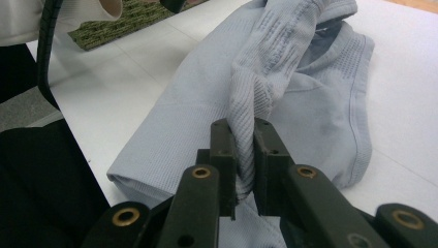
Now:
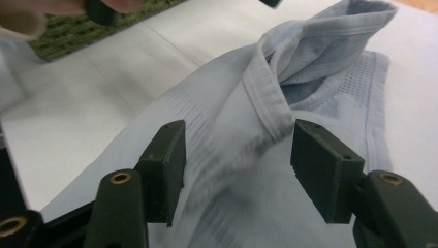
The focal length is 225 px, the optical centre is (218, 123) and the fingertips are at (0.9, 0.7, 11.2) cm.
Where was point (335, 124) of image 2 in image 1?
[327, 89]
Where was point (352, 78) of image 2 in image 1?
[347, 52]
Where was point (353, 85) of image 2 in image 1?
[346, 59]
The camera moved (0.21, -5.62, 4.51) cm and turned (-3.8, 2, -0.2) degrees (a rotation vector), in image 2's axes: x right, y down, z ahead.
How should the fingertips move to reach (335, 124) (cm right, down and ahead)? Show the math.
Same point in image 1: (327, 89)
Lens distortion: small
Without the rotation = (327, 89) rotated by (3.8, -2, 0.2) degrees = (319, 75)
Parallax in y = 75 − 124 = -49 px
Pixels from centre = 75 − 123 = -48 px
Depth = (focal length × move down − pixels from centre × move ahead) ÷ parallax = (225 × (-5.62) − (-48) × 4.51) ÷ (-49) = (-1264.5 − (-216.48)) ÷ (-49) = -1048.02 ÷ (-49) = 21.4 cm
Right of the camera = (x − centre x) × depth ÷ focal length = (335 − 218) × 21.4 ÷ 225 = 11.1 cm
Down from the camera = (y − centre y) × depth ÷ focal length = (124 − 123) × 21.4 ÷ 225 = 0.1 cm
From the fingertips = (right, down, depth) − fingertips = (11.1, 0.1, 21.4) − (0.9, 0.7, 11.2) = (10.2, -0.6, 10.2) cm
Would closing now pinch that exact spot? no
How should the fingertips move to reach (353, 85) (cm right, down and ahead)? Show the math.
Same point in image 1: (346, 59)
Lens distortion: small
Without the rotation = (346, 59) rotated by (3.8, -2, 0.2) degrees = (339, 44)
Parallax in y = 44 − 85 = -41 px
Pixels from centre = 44 − 123 = -79 px
Depth = (focal length × move down − pixels from centre × move ahead) ÷ parallax = (225 × (-5.62) − (-79) × 4.51) ÷ (-41) = (-1264.5 − (-356.29)) ÷ (-41) = -908.21 ÷ (-41) = 22.2 cm
Right of the camera = (x − centre x) × depth ÷ focal length = (353 − 218) × 22.2 ÷ 225 = 13.3 cm
Down from the camera = (y − centre y) × depth ÷ focal length = (85 − 123) × 22.2 ÷ 225 = -3.7 cm
From the fingertips = (right, down, depth) − fingertips = (13.3, -3.7, 22.2) − (0.9, 0.7, 11.2) = (12.4, -4.4, 11.0) cm
Would closing now pinch that exact spot? no
